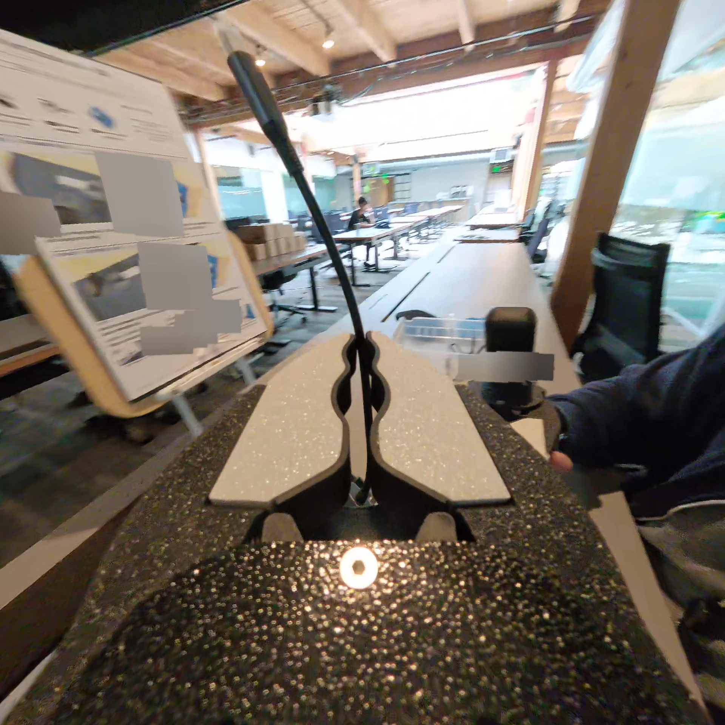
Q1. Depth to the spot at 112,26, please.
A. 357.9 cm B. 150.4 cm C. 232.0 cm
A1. C

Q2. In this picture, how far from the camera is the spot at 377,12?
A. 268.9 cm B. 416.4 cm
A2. B

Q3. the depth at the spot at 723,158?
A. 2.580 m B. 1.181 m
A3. A

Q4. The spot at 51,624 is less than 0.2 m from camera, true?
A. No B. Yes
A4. A

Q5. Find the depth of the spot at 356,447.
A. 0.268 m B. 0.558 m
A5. B

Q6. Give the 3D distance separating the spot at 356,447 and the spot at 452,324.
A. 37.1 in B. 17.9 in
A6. B

